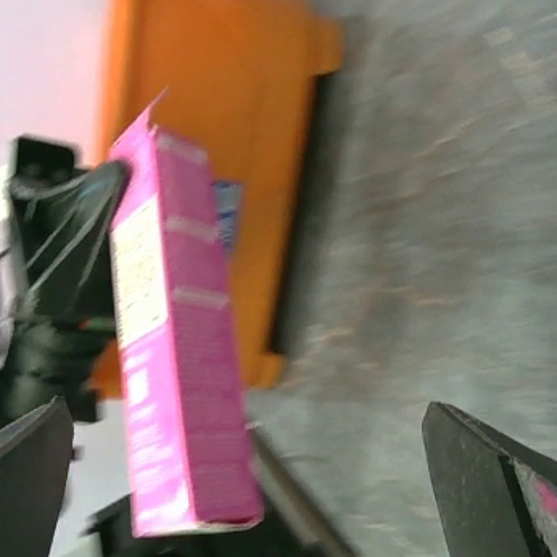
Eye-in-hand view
Ignoring left and right, is the orange tub located at x=235, y=50 up or down from the pink box located at x=189, y=441 in the picture? up
The pink box located at x=189, y=441 is fixed. To meet it, should the orange tub located at x=235, y=50 go farther from the camera or closer to the camera? Reply with one of those two words. closer
